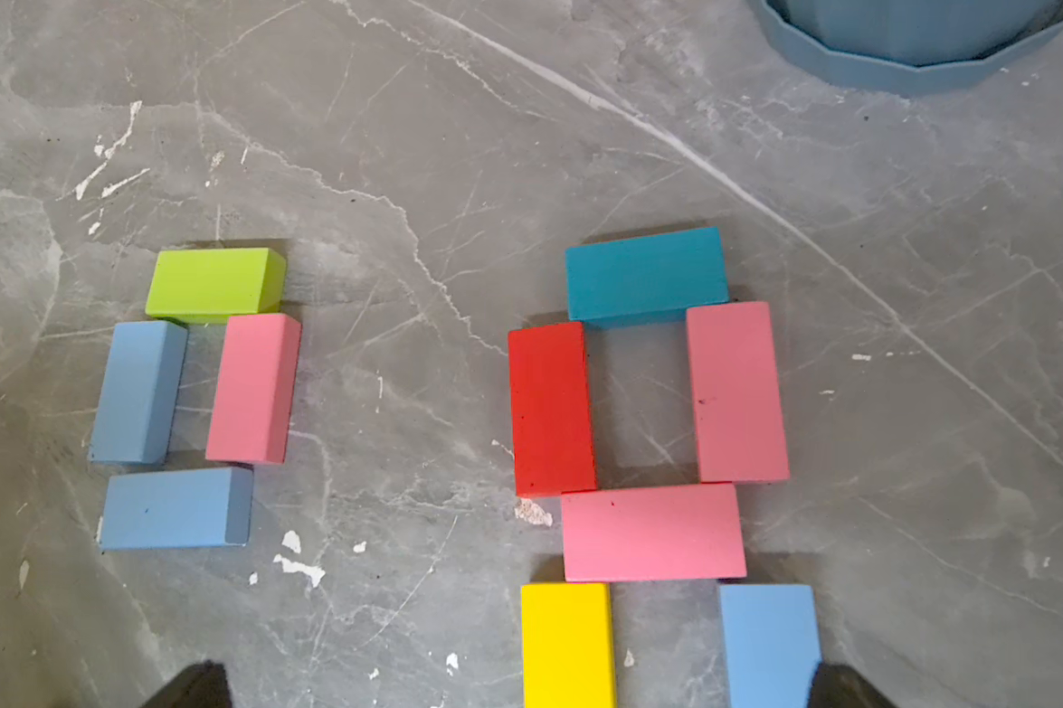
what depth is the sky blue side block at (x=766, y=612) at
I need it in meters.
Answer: Depth: 0.195 m.
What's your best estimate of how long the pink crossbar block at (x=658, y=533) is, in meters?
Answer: Probably 0.059 m.
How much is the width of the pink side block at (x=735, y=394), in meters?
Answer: I'd say 0.029 m.
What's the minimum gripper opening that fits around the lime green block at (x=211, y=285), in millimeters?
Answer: About 33 mm.
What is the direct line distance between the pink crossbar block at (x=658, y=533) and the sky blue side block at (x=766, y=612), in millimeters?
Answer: Looks like 39 mm.
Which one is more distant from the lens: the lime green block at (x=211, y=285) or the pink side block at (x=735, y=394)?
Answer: The lime green block, it's more distant.
